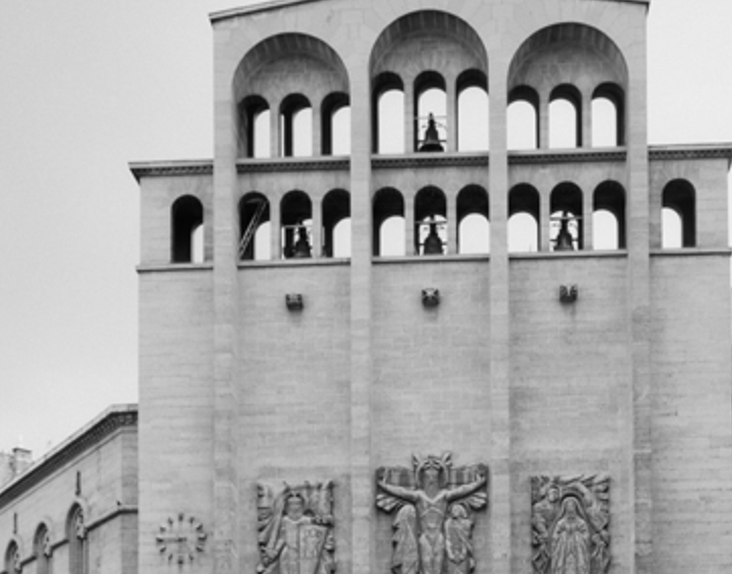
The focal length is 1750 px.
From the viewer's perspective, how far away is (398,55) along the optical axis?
52.3 m

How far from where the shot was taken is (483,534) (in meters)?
48.2

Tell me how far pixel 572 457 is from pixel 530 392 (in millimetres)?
2187

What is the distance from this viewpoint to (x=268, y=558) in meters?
48.7

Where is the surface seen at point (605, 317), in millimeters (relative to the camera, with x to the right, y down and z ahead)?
(6778, 858, 49444)

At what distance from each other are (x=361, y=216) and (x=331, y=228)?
269 cm

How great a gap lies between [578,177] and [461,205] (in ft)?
11.7

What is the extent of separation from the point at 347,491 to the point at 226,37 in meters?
13.9

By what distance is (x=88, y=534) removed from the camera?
5573 centimetres

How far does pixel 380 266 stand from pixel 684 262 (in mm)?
8668

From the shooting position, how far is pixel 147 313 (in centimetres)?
5165

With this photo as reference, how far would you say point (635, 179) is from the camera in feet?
162

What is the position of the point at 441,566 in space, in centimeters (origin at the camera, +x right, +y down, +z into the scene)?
(207, 772, 4799)

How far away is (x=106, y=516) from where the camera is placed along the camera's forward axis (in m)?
54.2

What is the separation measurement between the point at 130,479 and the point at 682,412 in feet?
55.5

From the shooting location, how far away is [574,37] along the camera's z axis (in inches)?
2034

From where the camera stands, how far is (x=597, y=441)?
1918 inches

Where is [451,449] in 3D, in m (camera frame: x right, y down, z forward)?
(2.39, 4.55, 48.95)
